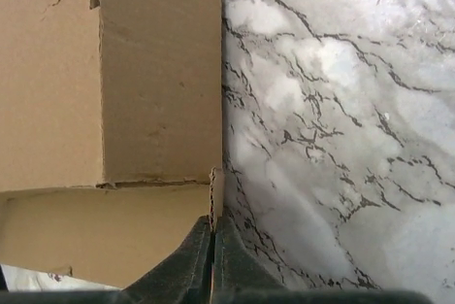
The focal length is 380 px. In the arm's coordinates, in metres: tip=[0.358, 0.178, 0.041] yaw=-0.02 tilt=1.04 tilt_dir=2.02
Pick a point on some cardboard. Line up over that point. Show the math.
Cardboard: pixel (71, 53)
Going straight down, the gripper lands at: (257, 219)
Offset right in the picture ~ -0.032 m
Offset up in the picture ~ 0.063 m
Picture right, in the arm's axes = (cos(yaw), sin(yaw)) = (cos(-0.02), sin(-0.02)) = (1.000, -0.020)
Picture up, in the arm's axes = (-sin(yaw), cos(yaw)) = (0.020, 1.000)
Move = offset right * picture right + offset up * picture up = -0.032 * (1.000, -0.020) + 0.063 * (0.020, 1.000) = (-0.031, 0.064) m
New position = tip + move = (0.358, 0.178) + (-0.031, 0.064) = (0.327, 0.242) m
Distance to move = sqrt((-0.031)**2 + 0.064**2) = 0.071 m
Lined up before moving (within 0.02 m)? 0.071 >= 0.02, so no
